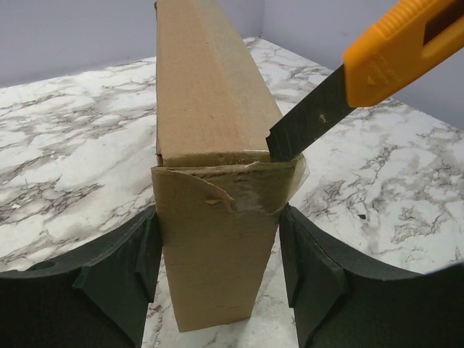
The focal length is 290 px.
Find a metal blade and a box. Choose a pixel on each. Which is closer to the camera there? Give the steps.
Metal blade: pixel (324, 106), depth: about 10.3 cm
Box: pixel (221, 192), depth: about 12.4 cm
Compare the depths: 10.3 < 12.4
Closer to the camera: metal blade
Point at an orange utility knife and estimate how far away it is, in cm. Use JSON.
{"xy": [419, 32], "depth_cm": 8.1}
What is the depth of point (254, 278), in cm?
18.6
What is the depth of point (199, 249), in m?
0.149
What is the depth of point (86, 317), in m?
0.070
